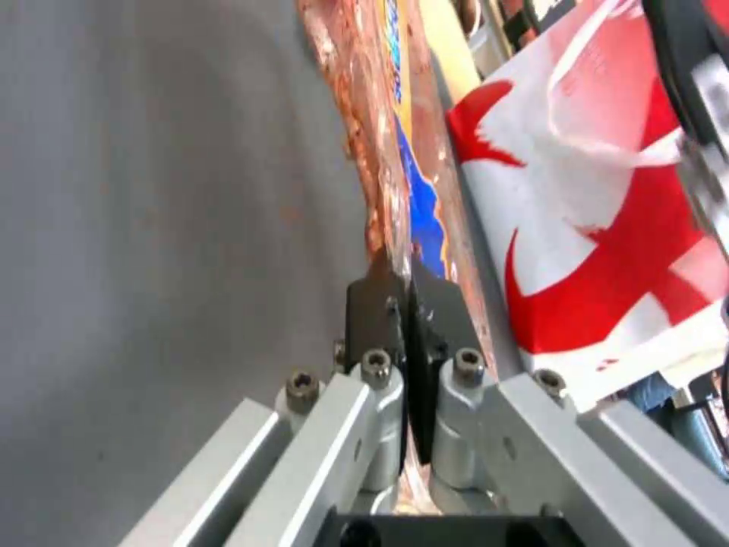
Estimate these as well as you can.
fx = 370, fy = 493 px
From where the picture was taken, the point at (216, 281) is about 0.16 m away.
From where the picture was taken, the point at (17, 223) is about 0.11 m away.
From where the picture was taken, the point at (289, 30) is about 0.27 m away.
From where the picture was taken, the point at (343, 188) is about 0.25 m away.
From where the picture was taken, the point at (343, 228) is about 0.23 m away.
